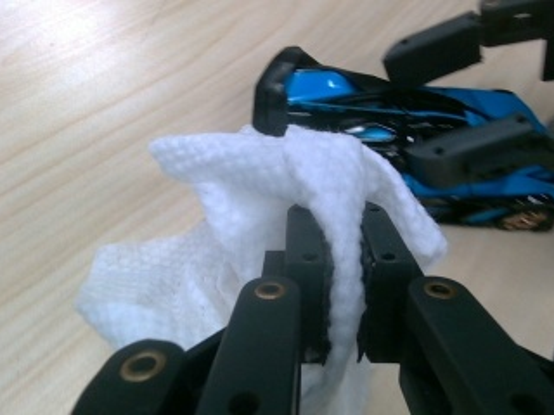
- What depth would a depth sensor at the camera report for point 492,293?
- 154 mm
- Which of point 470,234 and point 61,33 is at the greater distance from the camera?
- Point 61,33
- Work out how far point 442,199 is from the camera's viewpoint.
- 151 mm
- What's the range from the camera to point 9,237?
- 147 mm
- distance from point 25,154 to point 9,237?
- 38 mm
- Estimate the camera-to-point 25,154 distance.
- 163 mm
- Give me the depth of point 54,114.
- 174 mm
